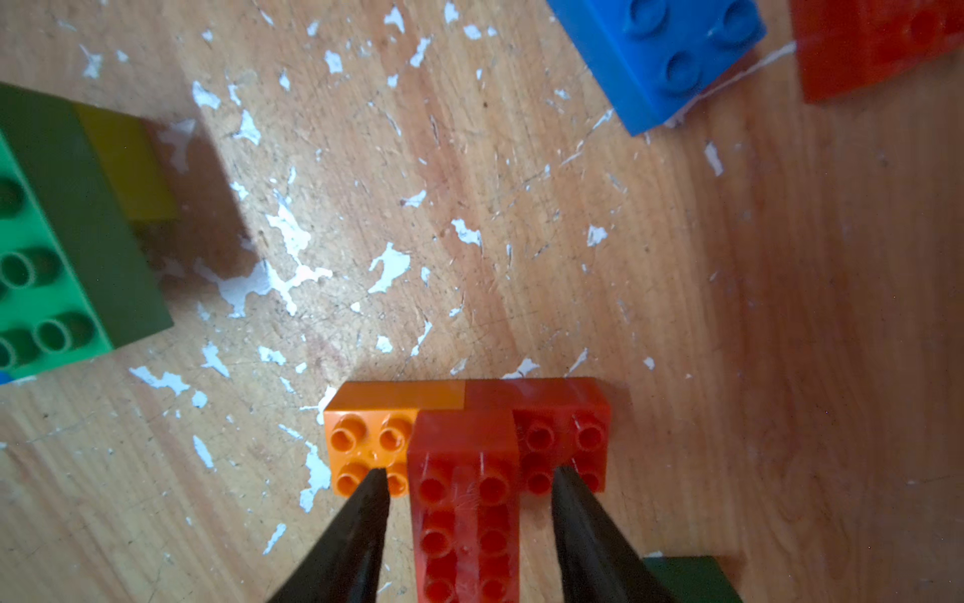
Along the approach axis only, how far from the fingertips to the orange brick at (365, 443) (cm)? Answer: Around 1.9 centimetres to go.
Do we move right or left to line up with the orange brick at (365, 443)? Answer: My answer: left.
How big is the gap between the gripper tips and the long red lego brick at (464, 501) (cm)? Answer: It's 0.5 centimetres.
